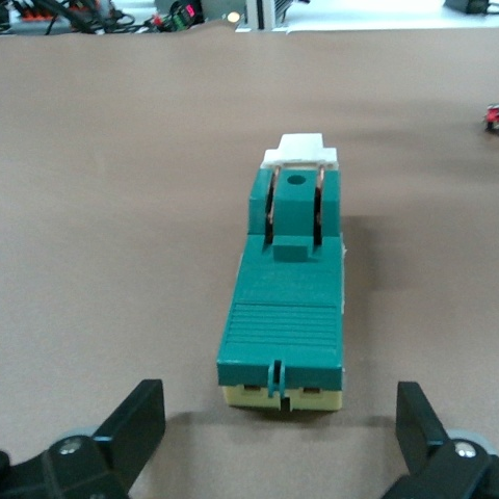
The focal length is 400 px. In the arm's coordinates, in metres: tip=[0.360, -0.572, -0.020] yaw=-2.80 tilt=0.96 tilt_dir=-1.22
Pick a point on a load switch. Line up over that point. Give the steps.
Load switch: pixel (286, 303)
Going straight down, the gripper lands at: (279, 406)
Offset right in the image: about 0.004 m
Offset up in the image: about 0.021 m
Image right, in the arm's axes = (cos(yaw), sin(yaw)) = (cos(-2.80), sin(-2.80)) = (-0.942, -0.335)
Image up, in the arm's axes = (-sin(yaw), cos(yaw)) = (0.335, -0.942)
Move = offset right * image right + offset up * image up = 0.004 * (-0.942, -0.335) + 0.021 * (0.335, -0.942) = (0.003, -0.021) m
Goal = tip + move = (0.360, -0.572) + (0.003, -0.021) = (0.363, -0.593) m
Length of the move = sqrt(0.003^2 + (-0.021)^2) = 0.021 m
Lined up before the move (within 0.02 m)? 0.021 >= 0.02, so no
